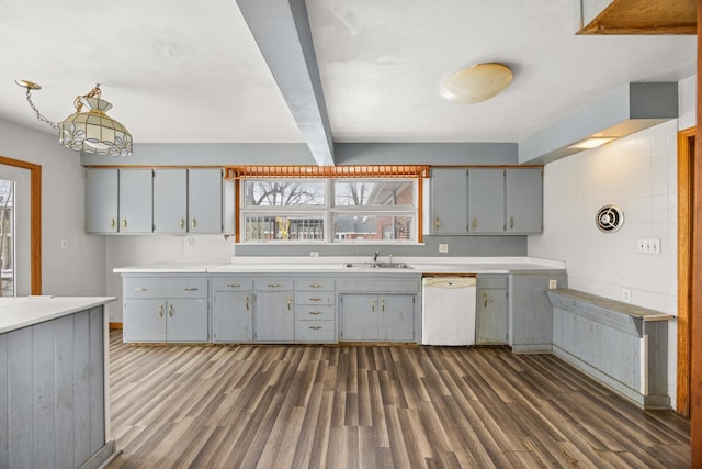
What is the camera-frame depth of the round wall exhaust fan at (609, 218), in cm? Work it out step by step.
Edges: (595, 218), (624, 218)
Real size across the view ≈ 26.5 cm
Size in pixels = 624 - 595 = 29 px
Focal length ≈ 310 px
Depth = focal length * real size / size in pixels = 310 * 26.5 / 29 = 283.3 cm
